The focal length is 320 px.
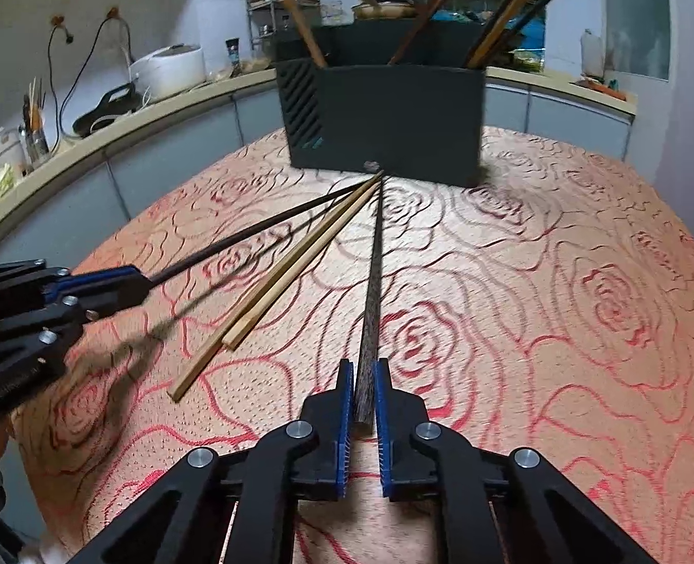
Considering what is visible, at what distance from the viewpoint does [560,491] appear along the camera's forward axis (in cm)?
4.8

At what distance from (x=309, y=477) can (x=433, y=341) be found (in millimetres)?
100

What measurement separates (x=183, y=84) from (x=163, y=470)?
122.7 centimetres

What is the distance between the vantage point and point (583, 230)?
0.707 feet

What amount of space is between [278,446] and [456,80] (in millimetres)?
276

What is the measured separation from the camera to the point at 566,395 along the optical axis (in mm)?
115

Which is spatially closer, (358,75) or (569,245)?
(569,245)

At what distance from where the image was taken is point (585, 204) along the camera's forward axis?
252 mm

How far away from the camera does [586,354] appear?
12.9cm

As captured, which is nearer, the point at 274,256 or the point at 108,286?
the point at 108,286

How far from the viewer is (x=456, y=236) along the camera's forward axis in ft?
0.709

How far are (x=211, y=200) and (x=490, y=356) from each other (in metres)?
0.300

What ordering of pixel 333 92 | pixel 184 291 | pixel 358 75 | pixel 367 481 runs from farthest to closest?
pixel 333 92
pixel 358 75
pixel 184 291
pixel 367 481

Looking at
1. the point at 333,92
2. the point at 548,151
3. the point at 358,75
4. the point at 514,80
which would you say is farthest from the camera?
the point at 514,80

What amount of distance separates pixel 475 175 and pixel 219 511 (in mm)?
305

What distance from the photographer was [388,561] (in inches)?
3.01

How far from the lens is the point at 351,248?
21.6 centimetres

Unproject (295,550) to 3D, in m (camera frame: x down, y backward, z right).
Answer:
(0.095, -0.082, -0.020)

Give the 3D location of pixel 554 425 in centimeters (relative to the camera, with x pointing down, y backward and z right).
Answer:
(6.2, -10.6, 8.9)

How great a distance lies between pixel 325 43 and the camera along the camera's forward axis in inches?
10.17

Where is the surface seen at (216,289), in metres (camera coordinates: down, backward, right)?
(0.004, -0.196, -0.085)

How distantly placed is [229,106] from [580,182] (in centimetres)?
88.7

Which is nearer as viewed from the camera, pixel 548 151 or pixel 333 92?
pixel 333 92
